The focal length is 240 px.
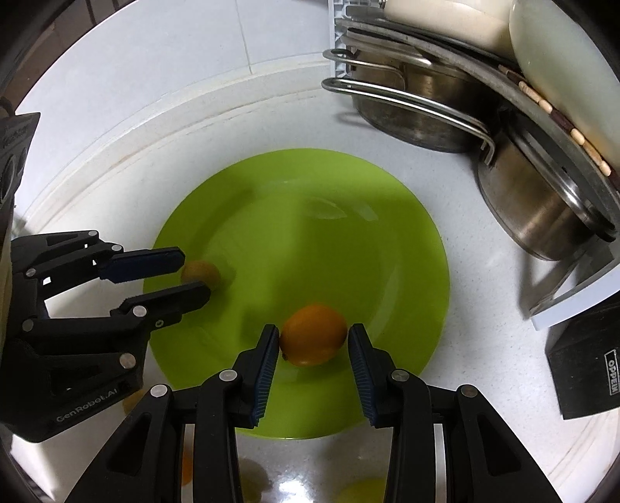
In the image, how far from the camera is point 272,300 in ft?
0.52

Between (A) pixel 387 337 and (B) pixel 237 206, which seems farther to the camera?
(B) pixel 237 206

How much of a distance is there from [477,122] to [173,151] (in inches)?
14.26

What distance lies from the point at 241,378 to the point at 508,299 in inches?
7.87

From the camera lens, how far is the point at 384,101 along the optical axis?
0.530 ft

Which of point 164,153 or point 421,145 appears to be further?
point 164,153

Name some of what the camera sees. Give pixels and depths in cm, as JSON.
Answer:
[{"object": "orange", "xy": [313, 341], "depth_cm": 11.4}, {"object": "green plate", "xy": [407, 240], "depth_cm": 15.9}]

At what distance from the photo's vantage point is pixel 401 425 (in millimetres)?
53

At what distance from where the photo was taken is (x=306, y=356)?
114mm

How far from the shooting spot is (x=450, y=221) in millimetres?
183

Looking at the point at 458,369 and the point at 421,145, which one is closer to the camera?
the point at 458,369

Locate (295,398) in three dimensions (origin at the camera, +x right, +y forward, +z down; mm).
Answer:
(-10, 121, 75)

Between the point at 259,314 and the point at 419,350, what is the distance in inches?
4.09

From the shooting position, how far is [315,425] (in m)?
0.11

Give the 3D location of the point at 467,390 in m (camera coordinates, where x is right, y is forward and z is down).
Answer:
(0.054, 0.063, 0.044)

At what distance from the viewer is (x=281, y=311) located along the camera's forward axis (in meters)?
0.15

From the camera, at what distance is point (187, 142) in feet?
0.86

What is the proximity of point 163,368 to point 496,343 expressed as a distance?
23.8cm
